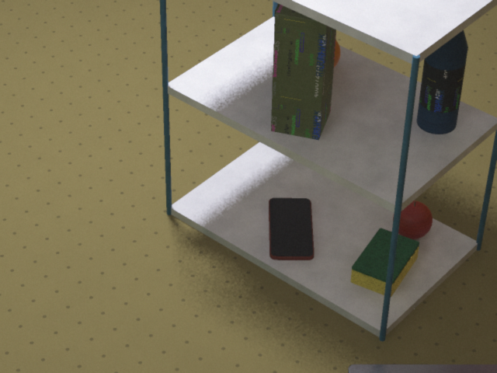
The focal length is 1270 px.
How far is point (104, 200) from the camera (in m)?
2.173
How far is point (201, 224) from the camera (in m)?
2.108
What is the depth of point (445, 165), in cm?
183.6
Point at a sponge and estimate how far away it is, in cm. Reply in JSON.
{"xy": [377, 262], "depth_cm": 199.2}
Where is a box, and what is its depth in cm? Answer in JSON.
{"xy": [301, 74], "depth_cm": 181.2}
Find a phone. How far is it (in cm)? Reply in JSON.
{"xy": [290, 229], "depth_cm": 208.8}
